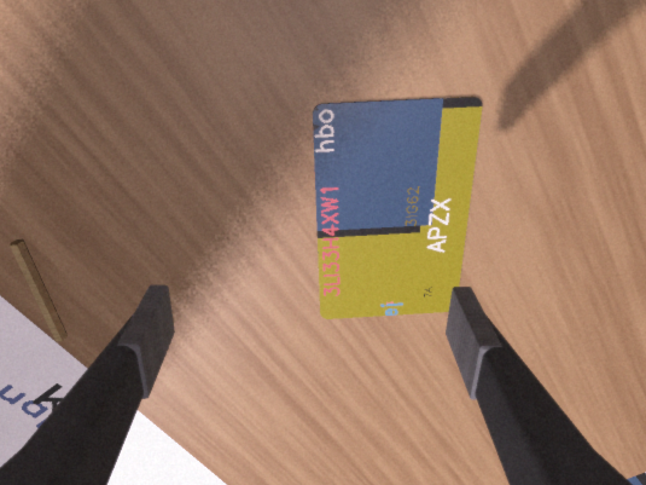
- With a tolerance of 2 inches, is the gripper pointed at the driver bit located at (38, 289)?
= No.
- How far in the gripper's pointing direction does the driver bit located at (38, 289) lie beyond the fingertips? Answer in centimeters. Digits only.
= 4.4
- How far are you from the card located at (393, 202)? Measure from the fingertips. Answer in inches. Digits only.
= 2.3
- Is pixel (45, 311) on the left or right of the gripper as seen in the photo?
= left
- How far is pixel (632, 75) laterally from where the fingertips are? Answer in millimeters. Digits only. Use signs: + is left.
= -101
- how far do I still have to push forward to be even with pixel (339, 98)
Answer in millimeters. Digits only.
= 50
